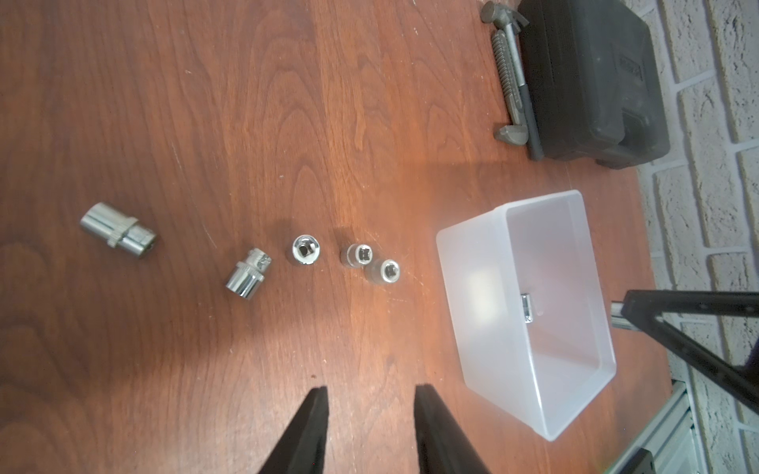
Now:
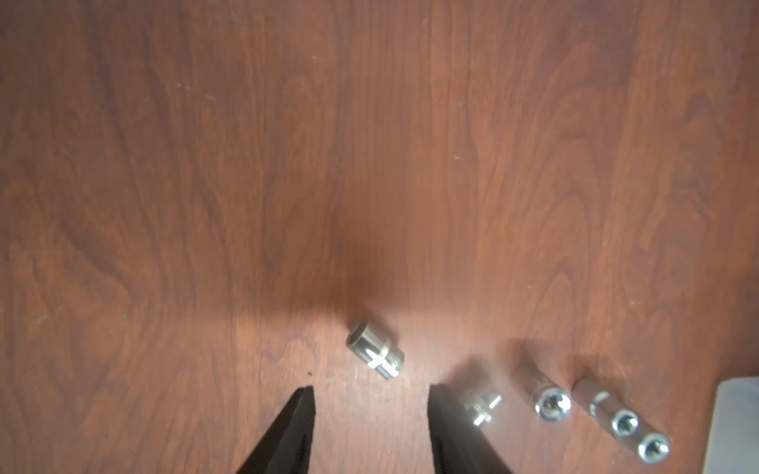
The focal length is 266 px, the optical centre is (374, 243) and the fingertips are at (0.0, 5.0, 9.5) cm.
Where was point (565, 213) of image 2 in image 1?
[295, 121]
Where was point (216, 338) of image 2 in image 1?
out of view
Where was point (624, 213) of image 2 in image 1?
[338, 124]
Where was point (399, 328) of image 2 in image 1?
[156, 216]
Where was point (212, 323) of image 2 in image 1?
out of view
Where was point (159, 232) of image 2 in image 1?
out of view
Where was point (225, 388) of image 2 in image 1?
out of view
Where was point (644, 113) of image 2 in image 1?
[332, 61]
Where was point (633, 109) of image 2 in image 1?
[323, 57]
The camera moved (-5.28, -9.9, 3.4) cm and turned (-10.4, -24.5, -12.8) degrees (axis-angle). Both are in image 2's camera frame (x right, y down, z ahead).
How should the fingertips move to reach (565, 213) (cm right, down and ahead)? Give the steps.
Match in image 1: (295, 121)
Lens distortion: small
Corrected for the turn = (295, 121) rotated by (10.4, 24.5, 12.8) degrees = (446, 55)
Shift in y = 55 − 213 = -158 px
Pixels from centre = 55 − 243 = -188 px
Depth = (focal length × move down − pixels from centre × move ahead) / shift = (266 × (-9.9) − (-188) × 3.4) / (-158) = (-2633.4 − (-639.2)) / (-158) = -1994.2 / (-158) = 12.6 cm
Right of the camera = (x − centre x) × depth / focal length = (565 − 374) × 12.6 / 266 = 9.0 cm
Down from the camera = (y − centre y) × depth / focal length = (213 − 243) × 12.6 / 266 = -1.4 cm
From the fingertips = (right, down, depth) − fingertips = (9.0, -1.4, 12.6) − (0.0, 5.0, 9.5) = (9.0, -6.4, 3.1) cm
Would the fingertips close on that exact spot? no
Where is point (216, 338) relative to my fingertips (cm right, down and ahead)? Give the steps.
Match in image 1: out of view, so can't triangulate
Depth ≈ 12.8 cm
Right of the camera ≈ -7.6 cm
Down from the camera ≈ 4.3 cm
From the fingertips = (right, down, depth) − fingertips = (-7.6, 4.3, 12.8) − (0.0, 5.0, 9.5) = (-7.6, -0.7, 3.3) cm
Would the fingertips close on that exact spot? no
